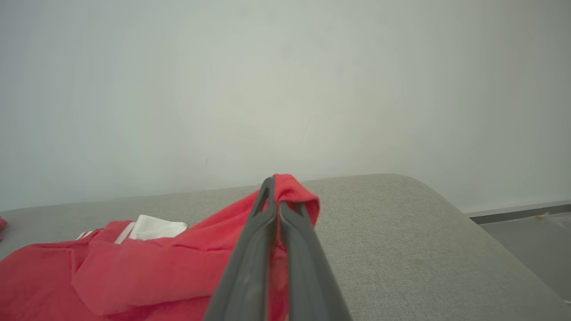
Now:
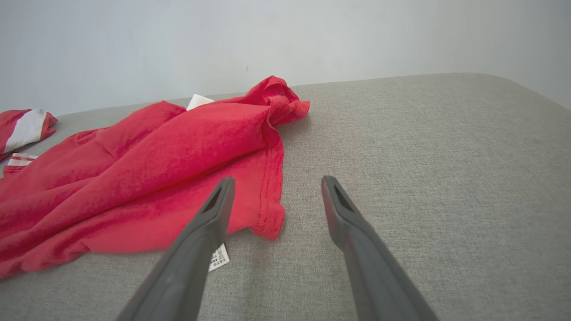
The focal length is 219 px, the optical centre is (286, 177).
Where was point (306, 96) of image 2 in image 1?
hidden
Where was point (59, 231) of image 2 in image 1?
out of view
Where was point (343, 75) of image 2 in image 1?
[289, 170]
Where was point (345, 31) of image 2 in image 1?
[287, 138]
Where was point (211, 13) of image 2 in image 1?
[173, 123]
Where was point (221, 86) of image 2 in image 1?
[180, 179]
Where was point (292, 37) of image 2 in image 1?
[243, 142]
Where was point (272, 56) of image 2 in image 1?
[227, 156]
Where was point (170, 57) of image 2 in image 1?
[133, 154]
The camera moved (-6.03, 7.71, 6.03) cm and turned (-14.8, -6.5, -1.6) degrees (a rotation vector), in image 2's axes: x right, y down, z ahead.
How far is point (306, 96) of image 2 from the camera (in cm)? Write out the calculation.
In image 1: hidden, so can't triangulate
Depth by eye ≈ 33.5 cm
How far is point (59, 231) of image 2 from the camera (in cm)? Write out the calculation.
In image 1: out of view, so can't triangulate
Depth by eye ≈ 17.8 cm
